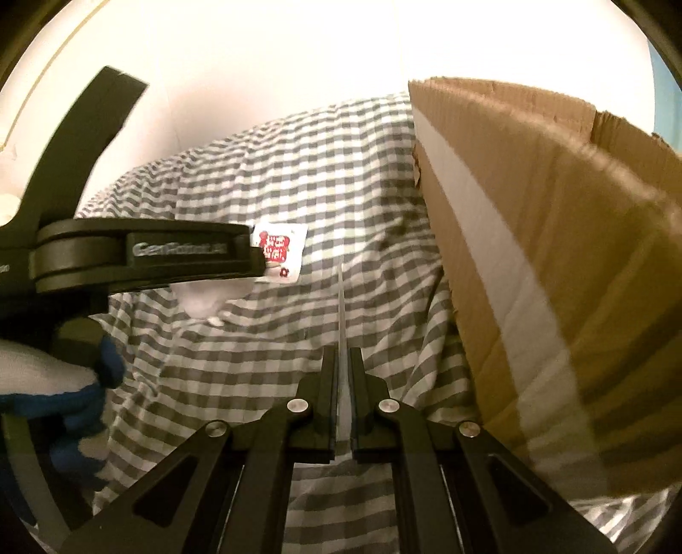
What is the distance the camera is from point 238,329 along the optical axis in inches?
7.95

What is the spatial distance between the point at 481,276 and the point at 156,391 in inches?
8.45

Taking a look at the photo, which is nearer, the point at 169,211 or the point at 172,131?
the point at 169,211

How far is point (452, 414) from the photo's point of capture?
12.2 cm

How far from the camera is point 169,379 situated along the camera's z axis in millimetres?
159

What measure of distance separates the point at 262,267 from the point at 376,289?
0.090 metres

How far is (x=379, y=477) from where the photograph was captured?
102 millimetres

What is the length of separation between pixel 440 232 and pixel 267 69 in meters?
0.351

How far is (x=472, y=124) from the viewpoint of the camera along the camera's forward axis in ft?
0.235

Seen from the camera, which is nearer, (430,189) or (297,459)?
(297,459)

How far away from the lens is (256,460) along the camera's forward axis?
0.175ft

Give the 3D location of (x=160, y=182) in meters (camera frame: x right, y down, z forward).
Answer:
(-0.248, -0.141, 0.277)

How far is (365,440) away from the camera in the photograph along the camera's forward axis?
68 mm

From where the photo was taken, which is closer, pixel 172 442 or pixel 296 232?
pixel 172 442

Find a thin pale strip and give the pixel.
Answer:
(341, 298)

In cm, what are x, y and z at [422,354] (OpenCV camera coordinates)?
(4.7, 4.1, 14.6)

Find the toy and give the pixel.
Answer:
(209, 298)

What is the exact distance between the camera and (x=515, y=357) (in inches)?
2.51

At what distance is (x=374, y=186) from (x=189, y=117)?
1.135ft
